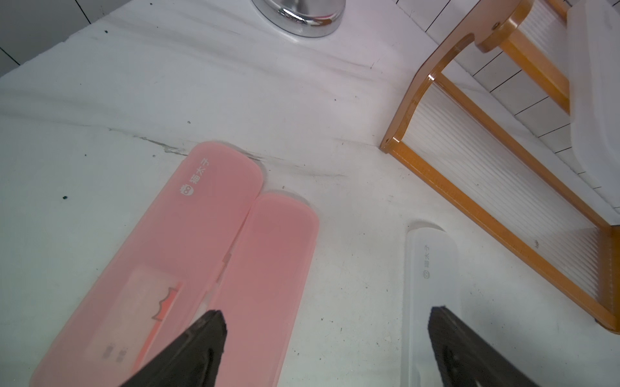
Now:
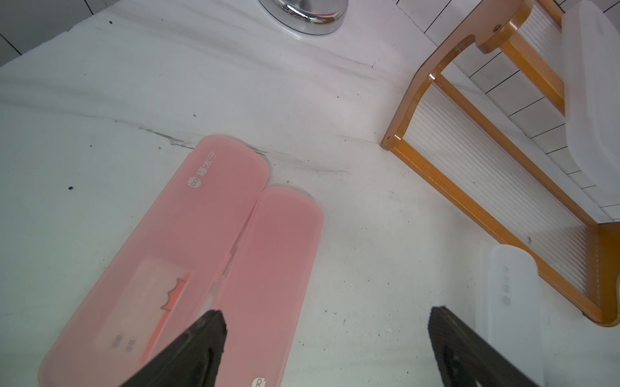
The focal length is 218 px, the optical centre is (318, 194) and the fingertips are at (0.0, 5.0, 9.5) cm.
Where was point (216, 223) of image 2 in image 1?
[209, 231]
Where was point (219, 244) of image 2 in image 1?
[212, 252]
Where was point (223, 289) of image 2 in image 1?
[216, 296]
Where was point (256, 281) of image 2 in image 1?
[250, 289]
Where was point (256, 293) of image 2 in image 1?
[250, 301]
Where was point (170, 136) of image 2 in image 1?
[164, 144]
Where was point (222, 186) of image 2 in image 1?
[216, 193]
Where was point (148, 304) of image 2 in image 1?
[140, 314]
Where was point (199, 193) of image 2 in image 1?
[192, 200]
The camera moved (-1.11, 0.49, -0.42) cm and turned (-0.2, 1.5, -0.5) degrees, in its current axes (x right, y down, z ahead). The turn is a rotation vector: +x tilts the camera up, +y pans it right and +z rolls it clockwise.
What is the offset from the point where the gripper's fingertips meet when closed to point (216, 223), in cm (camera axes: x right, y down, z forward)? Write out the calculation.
Match in image 1: (209, 231)
Lens distortion: small, but non-square pixels can throw off triangulation
Depth ≈ 20.3 cm
Right of the camera = (x − centre x) × depth ÷ focal length = (216 − 318) × 20.3 ÷ 218 = -9.5 cm
Down from the camera = (y − centre y) × depth ÷ focal length = (223 − 194) × 20.3 ÷ 218 = 2.7 cm
From the fingertips = (right, down, depth) − fingertips = (-9.5, 2.7, 20.3) − (0.0, 5.0, 9.5) = (-9.5, -2.3, 10.8) cm
Is that point where the fingertips would close? no
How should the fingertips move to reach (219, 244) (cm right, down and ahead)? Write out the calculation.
Match in image 1: (212, 252)
Lens distortion: small
With the camera's turn undone = (212, 252) rotated by (0.2, -1.5, 0.5) degrees = (204, 251)
Parallax in x = 204 − 219 = -15 px
Pixels from centre = 204 − 318 = -114 px
Depth = (focal length × move right − pixels from centre × move ahead) ÷ parallax = (218 × (-1.11) − (-114) × (-0.42)) ÷ (-15) = (-241.98 − 47.88) ÷ (-15) = -289.86 ÷ (-15) = 19.3 cm
Right of the camera ≈ -8.8 cm
Down from the camera ≈ 4.2 cm
From the fingertips = (right, down, depth) − fingertips = (-8.8, 4.2, 19.3) − (0.0, 5.0, 9.5) = (-8.8, -0.8, 9.8) cm
Is that point where the fingertips would close? no
